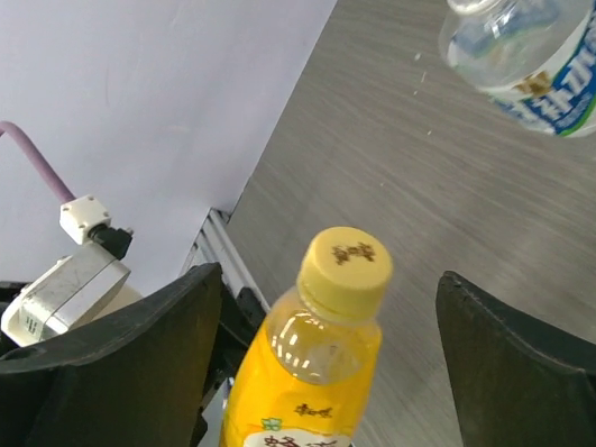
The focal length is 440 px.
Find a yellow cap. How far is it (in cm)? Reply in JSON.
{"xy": [347, 266], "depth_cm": 15.3}
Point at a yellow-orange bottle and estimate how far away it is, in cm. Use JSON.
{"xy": [302, 386], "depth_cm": 16.7}
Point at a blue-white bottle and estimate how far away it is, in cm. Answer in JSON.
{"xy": [537, 33], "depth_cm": 18.7}
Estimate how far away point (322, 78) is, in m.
0.598
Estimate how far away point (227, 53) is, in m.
0.647
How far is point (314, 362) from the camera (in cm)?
16.3
